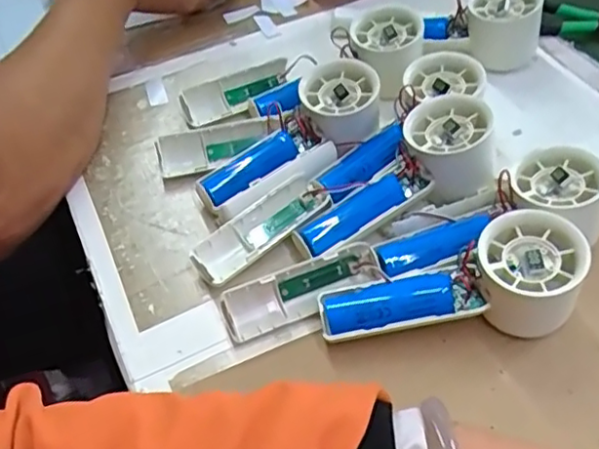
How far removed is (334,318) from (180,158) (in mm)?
185

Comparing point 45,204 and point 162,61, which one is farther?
point 162,61

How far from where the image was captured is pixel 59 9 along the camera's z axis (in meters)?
0.487

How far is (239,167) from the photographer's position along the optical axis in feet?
1.463

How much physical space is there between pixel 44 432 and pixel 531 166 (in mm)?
316

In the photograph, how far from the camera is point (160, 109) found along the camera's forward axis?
523 mm

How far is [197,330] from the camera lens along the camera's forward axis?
38.1 centimetres

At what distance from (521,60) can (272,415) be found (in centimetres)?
39.9

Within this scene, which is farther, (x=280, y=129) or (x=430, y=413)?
(x=280, y=129)

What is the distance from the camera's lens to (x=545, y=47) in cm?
54.5

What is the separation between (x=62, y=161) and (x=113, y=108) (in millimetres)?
105

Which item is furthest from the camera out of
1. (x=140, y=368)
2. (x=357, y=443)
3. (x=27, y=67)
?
(x=27, y=67)

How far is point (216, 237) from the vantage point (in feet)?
1.339

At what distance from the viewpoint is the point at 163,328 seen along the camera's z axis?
38.6 cm

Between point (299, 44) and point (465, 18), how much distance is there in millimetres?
147

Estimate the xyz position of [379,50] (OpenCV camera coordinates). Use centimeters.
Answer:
(6.2, -13.7, 48.9)

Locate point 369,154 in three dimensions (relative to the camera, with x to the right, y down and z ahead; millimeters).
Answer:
(49, -49, 437)

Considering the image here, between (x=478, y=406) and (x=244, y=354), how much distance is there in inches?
5.38

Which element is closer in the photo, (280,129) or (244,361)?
(244,361)

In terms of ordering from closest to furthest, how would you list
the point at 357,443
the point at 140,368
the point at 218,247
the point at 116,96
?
the point at 357,443 < the point at 140,368 < the point at 218,247 < the point at 116,96

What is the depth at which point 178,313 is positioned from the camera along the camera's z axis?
0.392 meters

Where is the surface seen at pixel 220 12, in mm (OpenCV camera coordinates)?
(-79, -214, 628)

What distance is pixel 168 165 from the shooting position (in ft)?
1.522
